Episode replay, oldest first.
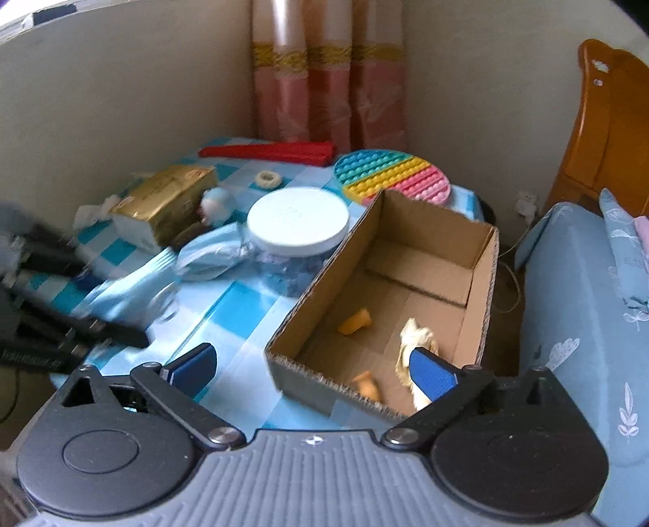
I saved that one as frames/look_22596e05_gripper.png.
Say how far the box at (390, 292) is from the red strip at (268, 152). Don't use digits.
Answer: Thirty-seven centimetres.
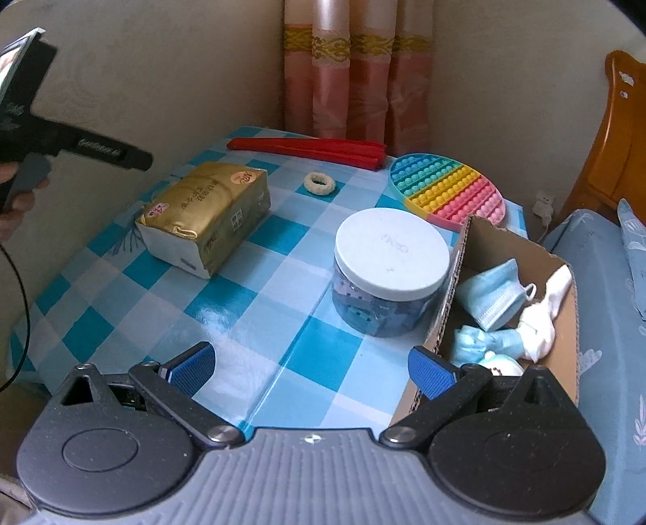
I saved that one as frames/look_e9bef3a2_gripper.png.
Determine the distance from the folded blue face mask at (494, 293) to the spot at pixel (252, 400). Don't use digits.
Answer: Twenty-four centimetres.
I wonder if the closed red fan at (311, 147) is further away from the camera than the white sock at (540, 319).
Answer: Yes.
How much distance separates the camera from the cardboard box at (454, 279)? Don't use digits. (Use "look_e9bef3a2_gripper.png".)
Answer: Twenty-two centimetres.
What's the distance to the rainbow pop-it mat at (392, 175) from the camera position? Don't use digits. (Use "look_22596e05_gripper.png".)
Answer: Forty-seven centimetres.
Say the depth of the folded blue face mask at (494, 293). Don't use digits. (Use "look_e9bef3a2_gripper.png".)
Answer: Twenty-five centimetres.
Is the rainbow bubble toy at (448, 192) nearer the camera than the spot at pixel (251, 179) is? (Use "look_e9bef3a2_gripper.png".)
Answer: No.
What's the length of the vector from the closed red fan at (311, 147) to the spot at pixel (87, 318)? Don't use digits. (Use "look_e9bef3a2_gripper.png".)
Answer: Forty-two centimetres.
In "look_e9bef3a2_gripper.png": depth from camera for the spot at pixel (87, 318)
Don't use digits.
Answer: Twenty-seven centimetres.
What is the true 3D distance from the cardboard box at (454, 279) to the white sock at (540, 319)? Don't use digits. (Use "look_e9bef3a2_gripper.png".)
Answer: Eleven centimetres.
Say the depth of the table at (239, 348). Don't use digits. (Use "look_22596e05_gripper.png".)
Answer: Twenty-six centimetres.
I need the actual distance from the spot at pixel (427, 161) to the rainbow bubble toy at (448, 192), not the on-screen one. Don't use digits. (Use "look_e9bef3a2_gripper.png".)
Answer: Nine centimetres.
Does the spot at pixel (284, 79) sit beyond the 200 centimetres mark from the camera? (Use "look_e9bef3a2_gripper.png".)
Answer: No.
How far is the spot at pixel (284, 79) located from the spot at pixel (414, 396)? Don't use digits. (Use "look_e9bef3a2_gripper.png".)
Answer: Seventy-three centimetres.
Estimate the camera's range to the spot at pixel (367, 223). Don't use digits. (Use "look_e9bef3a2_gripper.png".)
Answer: Twenty-six centimetres.
